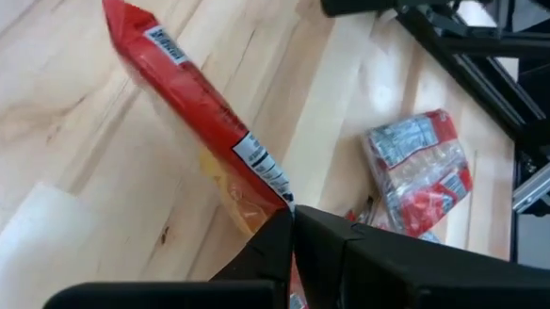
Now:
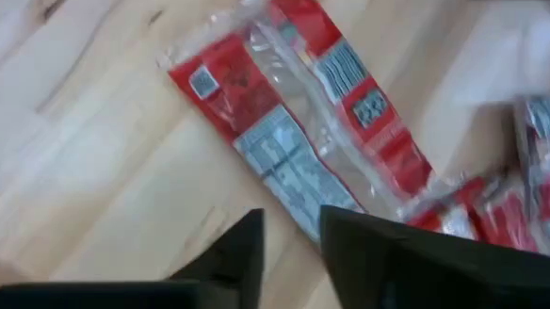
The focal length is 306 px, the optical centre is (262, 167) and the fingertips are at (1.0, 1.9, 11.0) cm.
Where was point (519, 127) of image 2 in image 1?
[370, 159]
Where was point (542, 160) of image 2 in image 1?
[396, 186]
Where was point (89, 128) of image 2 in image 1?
out of view
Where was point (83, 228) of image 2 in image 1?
out of view
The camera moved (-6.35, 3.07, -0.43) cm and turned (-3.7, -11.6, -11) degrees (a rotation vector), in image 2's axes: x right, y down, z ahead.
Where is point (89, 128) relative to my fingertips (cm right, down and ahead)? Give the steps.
Match in image 1: out of view, so can't triangulate
Depth ≈ 18.1 cm
Right of the camera = (x - centre x) * depth / focal length = (89 - 262) * 18.1 / 306 = -10.2 cm
Down from the camera = (y - centre y) * depth / focal length = (128 - 167) * 18.1 / 306 = -2.3 cm
From the fingertips = (right, down, depth) - fingertips = (-10.2, -2.3, 18.1) - (1.0, 1.9, 11.0) = (-11.2, -4.2, 7.1) cm
Between the fingers? no
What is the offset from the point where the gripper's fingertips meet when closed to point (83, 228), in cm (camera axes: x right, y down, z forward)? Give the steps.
Match in image 1: out of view, so can't triangulate
Depth ≈ 17.3 cm
Right of the camera = (x - centre x) * depth / focal length = (83 - 262) * 17.3 / 306 = -10.1 cm
Down from the camera = (y - centre y) * depth / focal length = (228 - 167) * 17.3 / 306 = 3.4 cm
From the fingertips = (right, down, depth) - fingertips = (-10.1, 3.4, 17.3) - (1.0, 1.9, 11.0) = (-11.1, 1.5, 6.3) cm
Between the fingers? no
